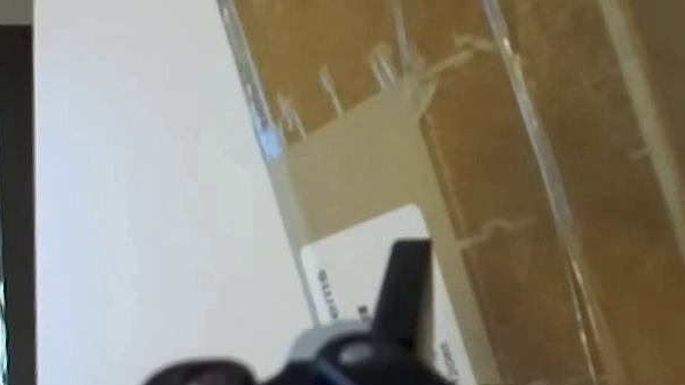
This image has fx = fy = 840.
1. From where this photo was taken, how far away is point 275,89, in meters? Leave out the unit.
0.210
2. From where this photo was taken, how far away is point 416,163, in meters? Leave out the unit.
0.174
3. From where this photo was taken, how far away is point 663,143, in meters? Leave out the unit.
0.131
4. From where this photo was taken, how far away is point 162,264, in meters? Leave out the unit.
0.351
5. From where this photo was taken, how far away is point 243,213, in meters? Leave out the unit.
0.306
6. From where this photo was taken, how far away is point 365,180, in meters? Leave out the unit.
0.188
